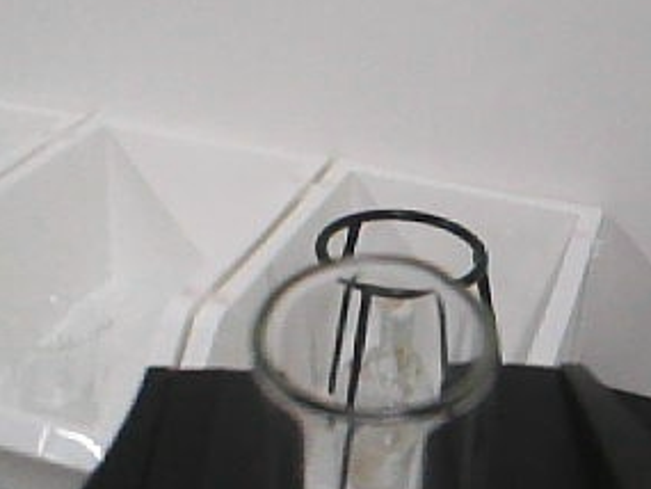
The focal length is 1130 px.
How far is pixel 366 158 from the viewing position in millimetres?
662

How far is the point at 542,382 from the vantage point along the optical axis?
0.110m

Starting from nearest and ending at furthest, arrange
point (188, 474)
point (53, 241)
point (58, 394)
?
1. point (188, 474)
2. point (58, 394)
3. point (53, 241)

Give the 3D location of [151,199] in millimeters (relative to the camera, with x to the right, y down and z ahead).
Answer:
(-108, -28, 707)

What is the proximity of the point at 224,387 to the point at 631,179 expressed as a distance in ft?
1.751

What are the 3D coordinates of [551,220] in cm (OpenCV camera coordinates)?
(12.5, -1.3, 62.3)

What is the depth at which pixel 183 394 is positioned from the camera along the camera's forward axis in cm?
11.0

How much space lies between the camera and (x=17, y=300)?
63.5cm

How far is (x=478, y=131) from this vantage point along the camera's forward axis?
63.0 centimetres

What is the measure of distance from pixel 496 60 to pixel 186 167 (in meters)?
0.203

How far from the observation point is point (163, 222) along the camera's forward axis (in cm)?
71.0

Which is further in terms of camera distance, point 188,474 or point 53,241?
point 53,241

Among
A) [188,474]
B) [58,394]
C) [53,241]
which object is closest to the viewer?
[188,474]

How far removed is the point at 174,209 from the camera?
70.5 cm

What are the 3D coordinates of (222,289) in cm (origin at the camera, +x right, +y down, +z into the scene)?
(-4.7, 2.0, 53.0)

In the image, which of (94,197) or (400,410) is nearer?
(400,410)

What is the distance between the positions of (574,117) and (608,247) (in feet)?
0.259

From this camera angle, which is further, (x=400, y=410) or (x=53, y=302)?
(x=53, y=302)

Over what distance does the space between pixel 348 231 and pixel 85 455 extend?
16.3 centimetres

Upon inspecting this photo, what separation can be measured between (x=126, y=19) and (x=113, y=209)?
0.386 feet

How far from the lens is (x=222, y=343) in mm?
520

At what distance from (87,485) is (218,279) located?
0.442 meters

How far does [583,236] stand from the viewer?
59.5 centimetres
